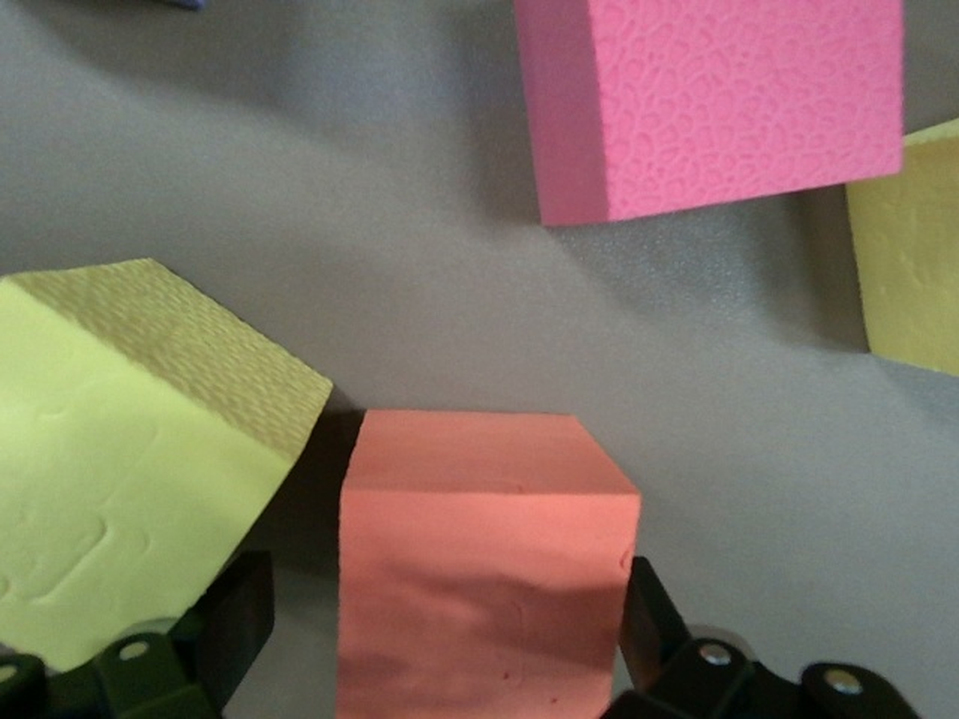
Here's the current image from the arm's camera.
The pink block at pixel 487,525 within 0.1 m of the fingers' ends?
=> yep
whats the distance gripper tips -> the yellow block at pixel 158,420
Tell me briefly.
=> roughly 0.094 m
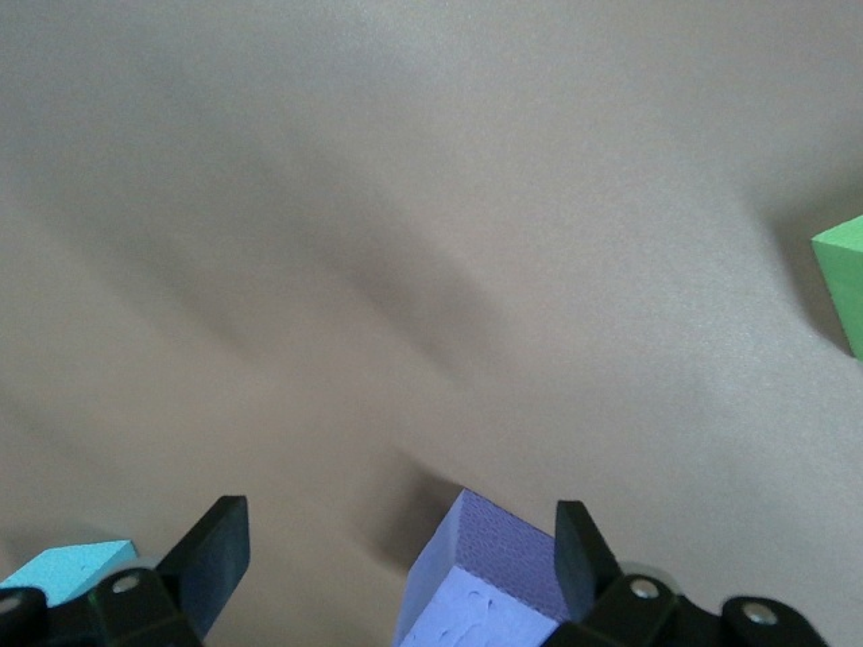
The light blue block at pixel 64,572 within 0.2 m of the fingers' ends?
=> nope
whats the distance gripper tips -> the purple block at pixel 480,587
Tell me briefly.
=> roughly 0.069 m
